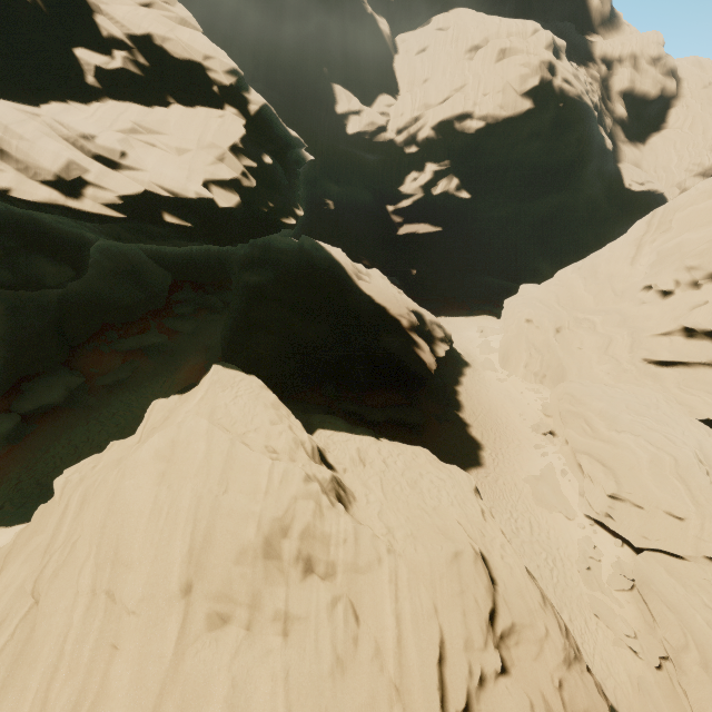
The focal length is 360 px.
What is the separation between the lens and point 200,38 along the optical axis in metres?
16.7

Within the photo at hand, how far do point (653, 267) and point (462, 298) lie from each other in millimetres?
36564

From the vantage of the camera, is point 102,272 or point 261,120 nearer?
point 261,120

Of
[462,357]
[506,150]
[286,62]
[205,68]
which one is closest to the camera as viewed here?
[205,68]

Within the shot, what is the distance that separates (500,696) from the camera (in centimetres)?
870

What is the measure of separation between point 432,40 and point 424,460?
65033 mm

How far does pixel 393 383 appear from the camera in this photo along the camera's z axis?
28234mm

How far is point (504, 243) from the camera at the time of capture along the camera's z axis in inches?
2382

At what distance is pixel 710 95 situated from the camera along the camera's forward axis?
241 ft

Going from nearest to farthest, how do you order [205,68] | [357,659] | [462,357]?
[357,659]
[205,68]
[462,357]

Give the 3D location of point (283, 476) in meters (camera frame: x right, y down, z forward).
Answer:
(-2.01, 3.33, 9.83)

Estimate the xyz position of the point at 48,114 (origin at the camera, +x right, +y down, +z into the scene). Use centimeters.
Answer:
(-1126, -886, 1303)

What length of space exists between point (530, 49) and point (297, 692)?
233ft

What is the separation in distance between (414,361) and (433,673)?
19.6 metres

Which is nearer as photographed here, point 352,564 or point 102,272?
point 352,564

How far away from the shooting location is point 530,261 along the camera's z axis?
61.8 m

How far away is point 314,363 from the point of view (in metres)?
26.6

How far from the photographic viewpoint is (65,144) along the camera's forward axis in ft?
42.5

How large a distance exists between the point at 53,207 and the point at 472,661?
61.2 feet

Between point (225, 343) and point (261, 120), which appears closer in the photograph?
point (261, 120)

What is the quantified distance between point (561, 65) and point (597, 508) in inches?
2489

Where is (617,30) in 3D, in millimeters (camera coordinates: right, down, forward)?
(56161, -69754, 76312)

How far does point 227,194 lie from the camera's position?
1483cm
